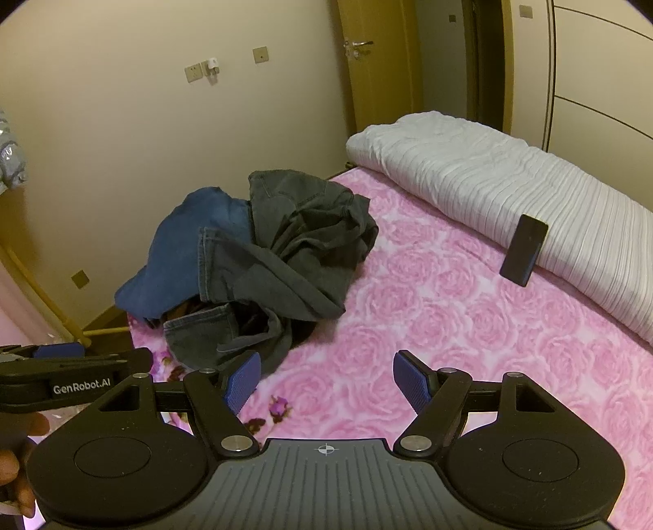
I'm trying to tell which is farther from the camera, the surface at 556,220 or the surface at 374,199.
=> The surface at 374,199 is deeper.
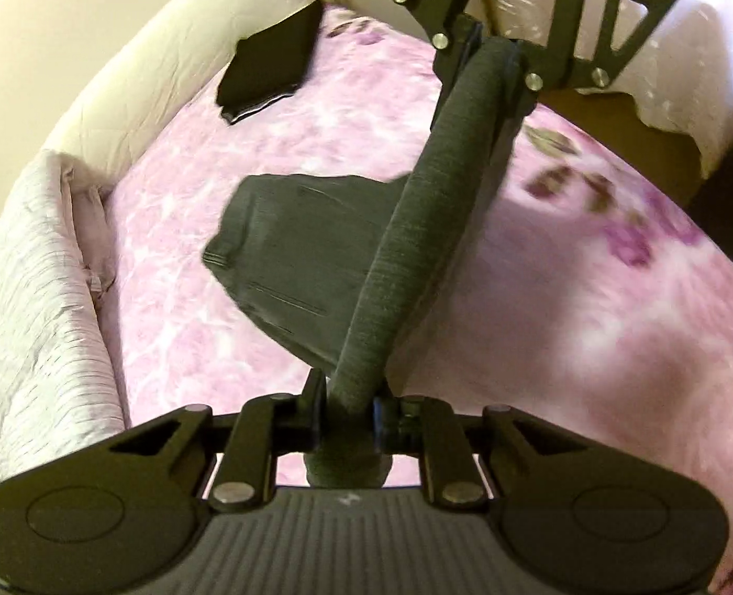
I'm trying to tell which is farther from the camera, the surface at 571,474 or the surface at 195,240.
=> The surface at 195,240 is deeper.
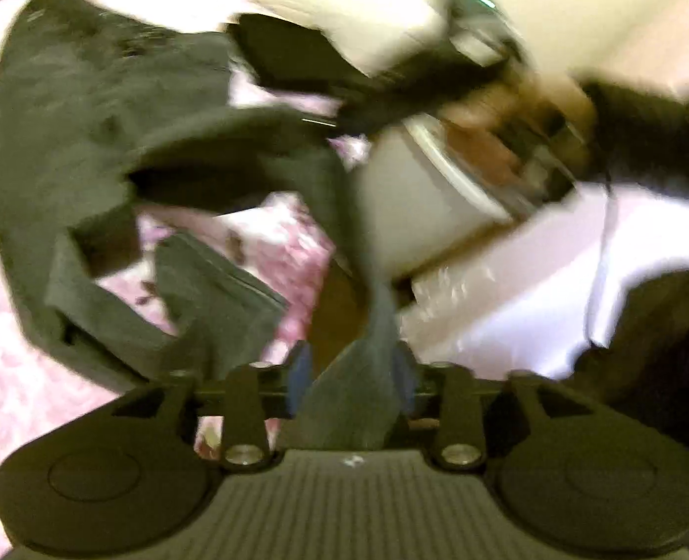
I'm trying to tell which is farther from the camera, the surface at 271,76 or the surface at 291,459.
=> The surface at 271,76 is deeper.
